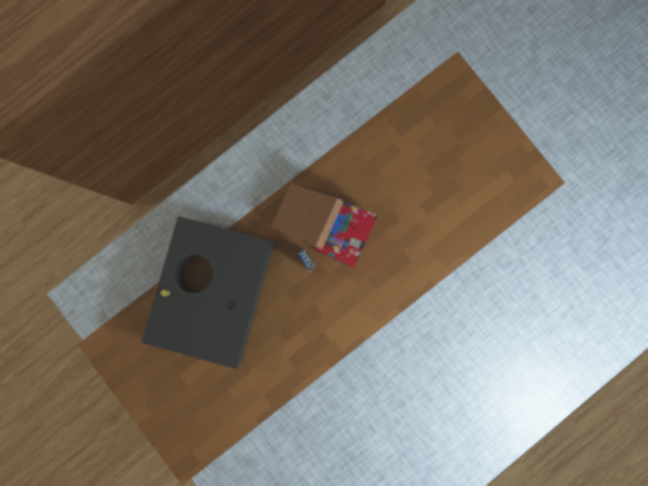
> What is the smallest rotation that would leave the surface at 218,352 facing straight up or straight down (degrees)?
0
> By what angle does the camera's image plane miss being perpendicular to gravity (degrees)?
3
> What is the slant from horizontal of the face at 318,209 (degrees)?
39
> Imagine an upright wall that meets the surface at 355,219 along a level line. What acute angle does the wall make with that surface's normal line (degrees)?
0
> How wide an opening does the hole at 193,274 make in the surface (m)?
0.05
